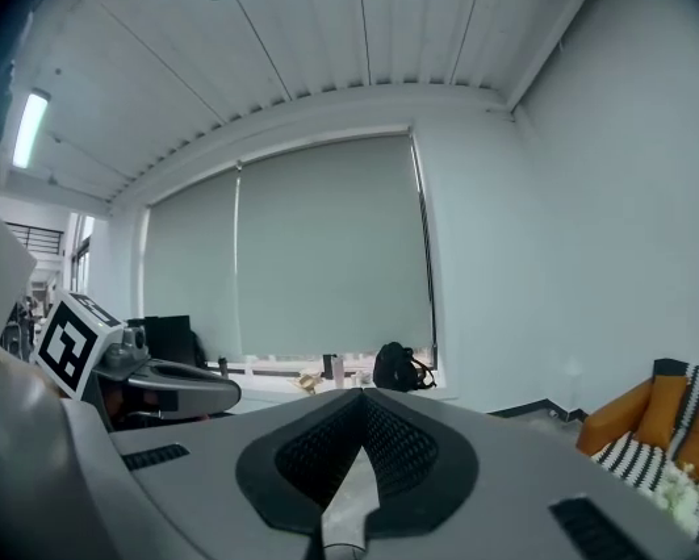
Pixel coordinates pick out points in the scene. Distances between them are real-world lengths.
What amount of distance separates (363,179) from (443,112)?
95.5 cm

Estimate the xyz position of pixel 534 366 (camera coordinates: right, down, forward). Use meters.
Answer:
(1.422, 0.662, 1.086)

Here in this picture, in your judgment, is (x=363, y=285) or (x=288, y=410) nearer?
(x=288, y=410)

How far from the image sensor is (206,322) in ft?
5.855

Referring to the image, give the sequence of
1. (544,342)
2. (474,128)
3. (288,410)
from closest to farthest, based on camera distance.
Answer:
(288,410) → (544,342) → (474,128)

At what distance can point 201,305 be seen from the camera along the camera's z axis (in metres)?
1.802

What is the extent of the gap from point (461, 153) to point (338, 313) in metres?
1.647

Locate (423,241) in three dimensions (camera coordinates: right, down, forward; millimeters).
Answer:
(599, -320, 1529)

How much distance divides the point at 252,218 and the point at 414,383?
1.931 metres

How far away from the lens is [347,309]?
1.586 meters

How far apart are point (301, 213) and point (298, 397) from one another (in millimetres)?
1506

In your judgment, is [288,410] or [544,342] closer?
[288,410]

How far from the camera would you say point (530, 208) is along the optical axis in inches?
45.92

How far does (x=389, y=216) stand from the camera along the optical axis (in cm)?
156.9

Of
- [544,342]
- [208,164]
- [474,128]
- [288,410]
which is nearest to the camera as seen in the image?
[288,410]

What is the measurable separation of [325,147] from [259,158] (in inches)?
26.75

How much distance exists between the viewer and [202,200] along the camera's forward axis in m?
1.872

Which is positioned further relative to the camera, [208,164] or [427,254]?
[208,164]

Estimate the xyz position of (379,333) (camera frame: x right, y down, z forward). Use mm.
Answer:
(235, 430, 1545)

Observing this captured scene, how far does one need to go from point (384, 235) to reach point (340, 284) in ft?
1.734

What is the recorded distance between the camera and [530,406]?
105.7 cm

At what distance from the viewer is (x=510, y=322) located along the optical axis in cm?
115.5

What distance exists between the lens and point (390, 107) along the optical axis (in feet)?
4.520
